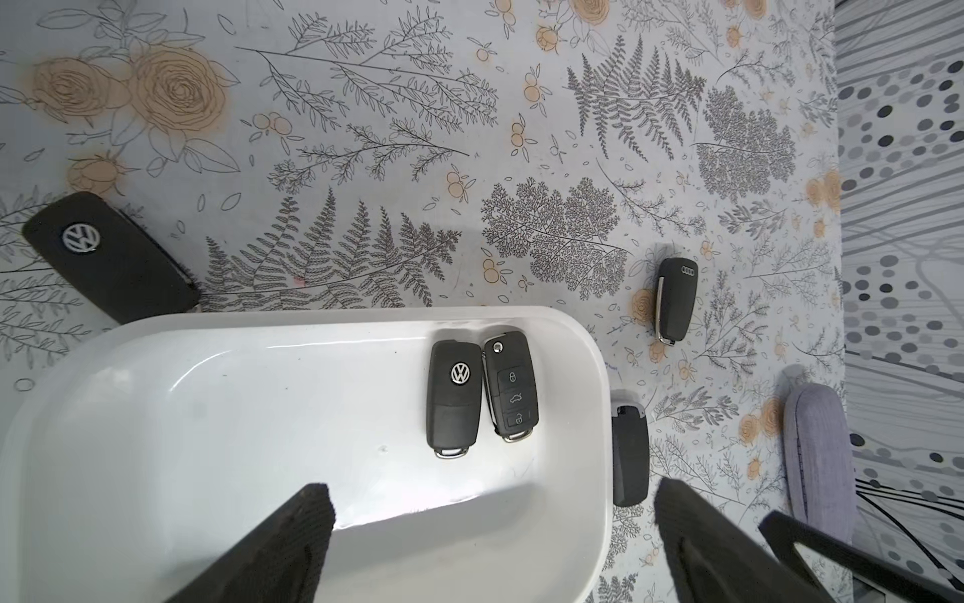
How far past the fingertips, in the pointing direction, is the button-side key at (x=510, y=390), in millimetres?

113 mm

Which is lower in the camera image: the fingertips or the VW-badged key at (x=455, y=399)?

The fingertips

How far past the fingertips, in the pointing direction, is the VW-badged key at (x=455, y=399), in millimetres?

100 mm

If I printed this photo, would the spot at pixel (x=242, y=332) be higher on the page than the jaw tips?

Yes

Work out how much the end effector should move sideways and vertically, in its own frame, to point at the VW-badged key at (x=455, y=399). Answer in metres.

Left by 0.020 m; down by 0.056 m

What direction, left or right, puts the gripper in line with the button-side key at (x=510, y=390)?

Right

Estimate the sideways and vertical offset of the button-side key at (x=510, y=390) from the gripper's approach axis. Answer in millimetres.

Right by 15 mm; down by 60 mm

